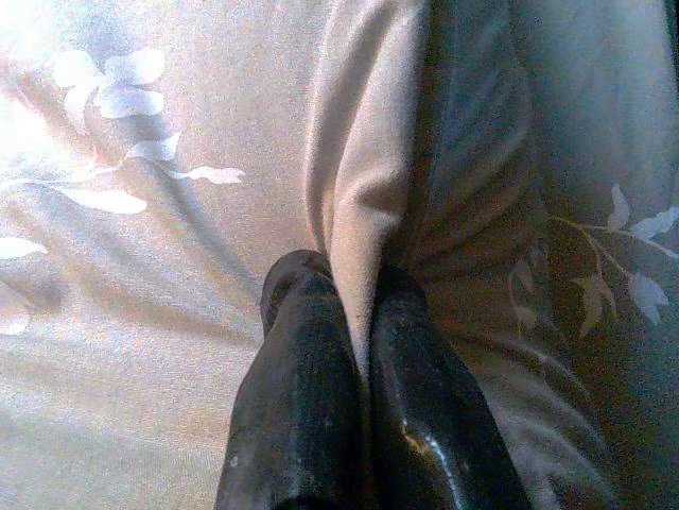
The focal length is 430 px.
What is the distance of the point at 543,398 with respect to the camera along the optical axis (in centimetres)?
11.2

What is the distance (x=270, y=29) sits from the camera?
0.11m

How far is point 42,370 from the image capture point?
4.34 inches

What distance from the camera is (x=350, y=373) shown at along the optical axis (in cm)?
6.2

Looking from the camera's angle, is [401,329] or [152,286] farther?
[152,286]

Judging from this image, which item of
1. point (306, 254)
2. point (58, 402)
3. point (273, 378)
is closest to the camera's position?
point (273, 378)

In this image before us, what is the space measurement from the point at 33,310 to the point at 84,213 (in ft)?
0.10

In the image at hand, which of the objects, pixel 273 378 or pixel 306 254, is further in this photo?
pixel 306 254

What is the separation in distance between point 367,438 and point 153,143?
3.76 inches

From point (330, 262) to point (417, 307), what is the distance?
0.063ft

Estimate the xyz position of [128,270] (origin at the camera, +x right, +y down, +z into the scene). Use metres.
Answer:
(-0.056, 0.005, 0.113)

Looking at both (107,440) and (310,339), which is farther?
(107,440)

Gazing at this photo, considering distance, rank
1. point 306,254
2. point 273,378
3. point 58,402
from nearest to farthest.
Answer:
1. point 273,378
2. point 306,254
3. point 58,402

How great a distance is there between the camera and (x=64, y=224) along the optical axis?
0.394 ft

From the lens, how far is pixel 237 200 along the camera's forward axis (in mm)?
110

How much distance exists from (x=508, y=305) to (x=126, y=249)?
0.359 feet

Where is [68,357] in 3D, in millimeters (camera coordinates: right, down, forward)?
(-70, 28, 111)

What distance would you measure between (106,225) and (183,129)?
34 mm

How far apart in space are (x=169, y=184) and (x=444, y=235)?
0.07 metres

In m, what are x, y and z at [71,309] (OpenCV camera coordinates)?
(-0.073, 0.016, 0.116)

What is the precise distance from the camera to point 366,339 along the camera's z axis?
0.07 metres

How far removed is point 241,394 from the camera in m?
0.06

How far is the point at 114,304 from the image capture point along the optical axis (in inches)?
4.48
